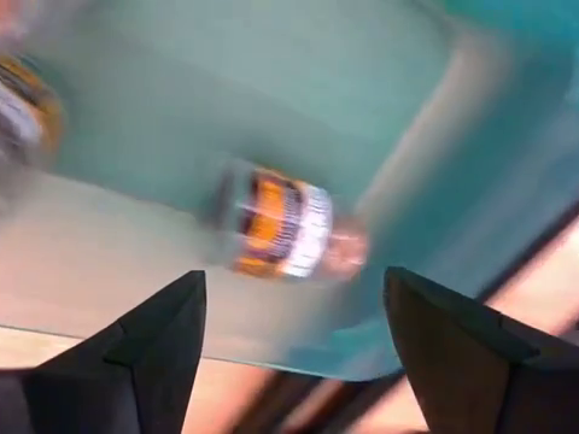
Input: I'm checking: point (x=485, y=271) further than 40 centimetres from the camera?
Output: no
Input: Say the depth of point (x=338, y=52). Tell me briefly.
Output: It's 13.8 centimetres away.
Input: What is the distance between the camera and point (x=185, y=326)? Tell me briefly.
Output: 8.1 centimetres, roughly.
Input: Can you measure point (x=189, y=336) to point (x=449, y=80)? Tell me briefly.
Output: Close to 13.3 centimetres.
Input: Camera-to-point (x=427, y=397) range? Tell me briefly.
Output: About 8.2 centimetres from the camera.
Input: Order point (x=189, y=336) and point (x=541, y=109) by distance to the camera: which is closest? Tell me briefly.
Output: Point (x=189, y=336), I think.
